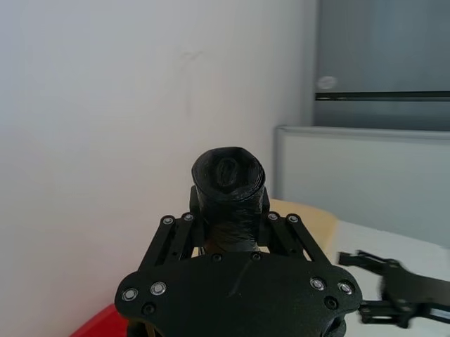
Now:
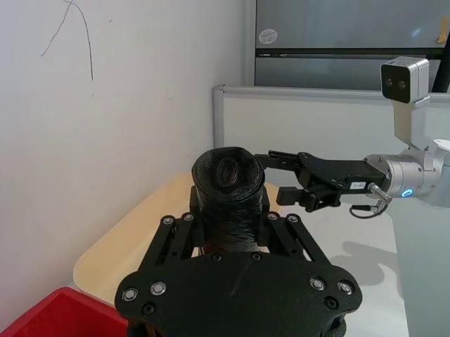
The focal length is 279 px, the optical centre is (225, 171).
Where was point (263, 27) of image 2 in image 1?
[322, 74]
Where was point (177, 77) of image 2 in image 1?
[248, 120]
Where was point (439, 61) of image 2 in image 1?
out of view
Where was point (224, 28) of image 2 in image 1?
[288, 78]
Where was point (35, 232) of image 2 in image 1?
[142, 233]
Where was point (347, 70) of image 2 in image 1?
[406, 111]
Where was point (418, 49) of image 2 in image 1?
out of view
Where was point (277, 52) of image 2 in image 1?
[336, 96]
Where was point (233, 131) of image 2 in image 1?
[293, 166]
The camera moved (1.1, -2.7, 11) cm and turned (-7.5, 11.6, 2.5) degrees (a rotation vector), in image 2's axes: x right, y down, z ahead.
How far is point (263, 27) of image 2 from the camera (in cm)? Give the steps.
Same point in image 1: (322, 74)
Lens distortion: small
Without the rotation = (322, 74) rotated by (7.5, -11.6, -2.5) degrees = (261, 34)
Disparity in y = 34 - 27 = 7 px, too small to triangulate
Depth ~ 92.4 cm
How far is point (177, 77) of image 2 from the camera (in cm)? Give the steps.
Same point in image 1: (248, 120)
Lens distortion: small
Without the rotation = (248, 120) rotated by (7.5, -11.6, -2.5) degrees = (188, 81)
Disparity in x = 188 - 177 = 11 px
Pixels from centre = 188 - 225 = -37 px
Depth = (focal length * move right - pixels from centre * move ahead) / disparity = (279 * 1.1 - (-37) * 11) / 11 = (306.9 - (-407)) / 11 = 713.9 / 11 = 64.9 cm
